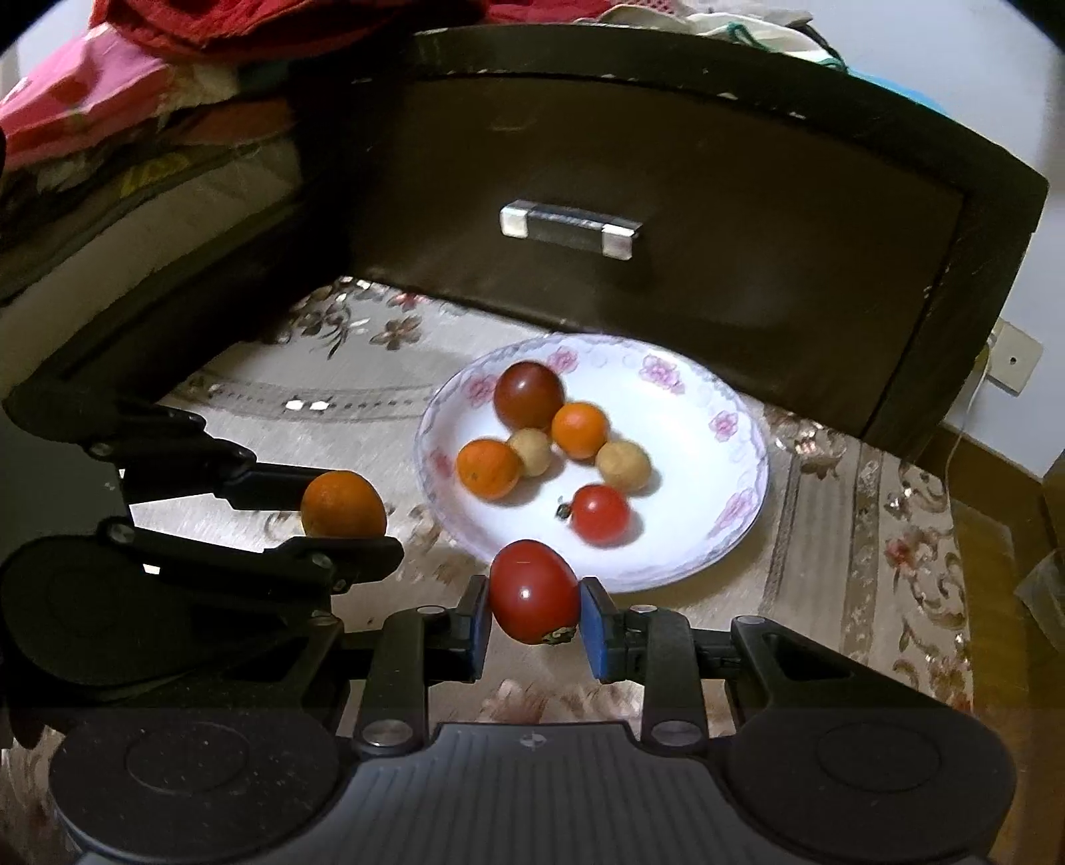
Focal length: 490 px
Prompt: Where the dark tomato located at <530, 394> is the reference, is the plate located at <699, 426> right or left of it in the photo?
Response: right

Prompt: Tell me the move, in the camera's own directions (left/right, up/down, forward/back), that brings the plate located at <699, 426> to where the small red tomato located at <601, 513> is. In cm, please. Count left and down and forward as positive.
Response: (+6.5, +4.4, -5.5)

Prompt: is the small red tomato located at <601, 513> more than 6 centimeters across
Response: Nope.

